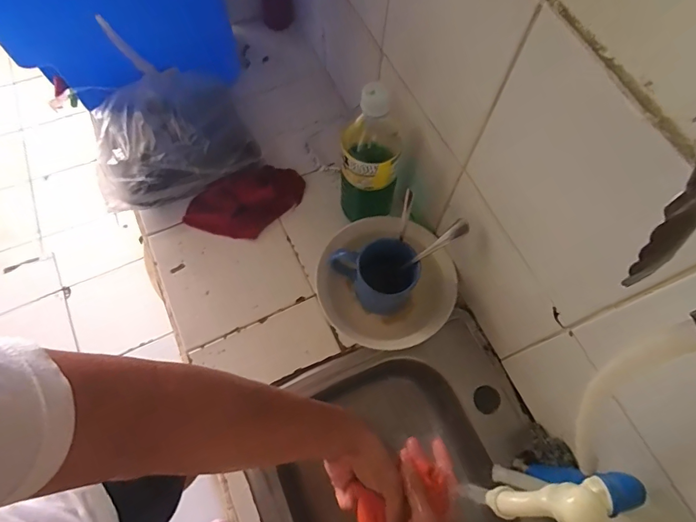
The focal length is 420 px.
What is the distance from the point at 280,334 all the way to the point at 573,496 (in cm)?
40.0

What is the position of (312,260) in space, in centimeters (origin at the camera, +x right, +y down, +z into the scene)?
(-5.4, -0.1, 64.6)

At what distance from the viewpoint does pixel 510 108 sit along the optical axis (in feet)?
1.723

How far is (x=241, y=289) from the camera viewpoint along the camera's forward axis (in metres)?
0.632

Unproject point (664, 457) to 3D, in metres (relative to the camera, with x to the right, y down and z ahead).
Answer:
(0.277, 0.172, 0.369)

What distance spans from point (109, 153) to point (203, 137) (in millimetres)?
134

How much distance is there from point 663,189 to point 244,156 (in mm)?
546

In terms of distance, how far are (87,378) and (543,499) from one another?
35.6cm

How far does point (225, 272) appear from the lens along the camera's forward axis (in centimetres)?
63.7

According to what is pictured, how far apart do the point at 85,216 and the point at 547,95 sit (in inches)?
73.49

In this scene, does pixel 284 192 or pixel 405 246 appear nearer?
pixel 405 246

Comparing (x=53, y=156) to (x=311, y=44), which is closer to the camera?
(x=311, y=44)

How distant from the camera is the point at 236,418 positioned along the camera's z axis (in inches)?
14.50

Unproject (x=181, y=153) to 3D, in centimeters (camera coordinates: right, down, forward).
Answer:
(-24.5, -15.8, 62.2)

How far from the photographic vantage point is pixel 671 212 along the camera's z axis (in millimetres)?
198

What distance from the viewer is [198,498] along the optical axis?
45.86 inches

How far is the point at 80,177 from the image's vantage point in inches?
72.17

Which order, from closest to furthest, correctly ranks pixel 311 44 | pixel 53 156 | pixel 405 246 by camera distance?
pixel 405 246, pixel 311 44, pixel 53 156

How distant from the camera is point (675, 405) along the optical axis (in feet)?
1.241

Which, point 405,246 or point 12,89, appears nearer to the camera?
point 405,246

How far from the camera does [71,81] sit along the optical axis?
0.670 metres

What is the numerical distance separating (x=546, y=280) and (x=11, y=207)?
82.96 inches

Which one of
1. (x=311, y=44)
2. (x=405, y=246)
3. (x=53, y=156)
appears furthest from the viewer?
(x=53, y=156)
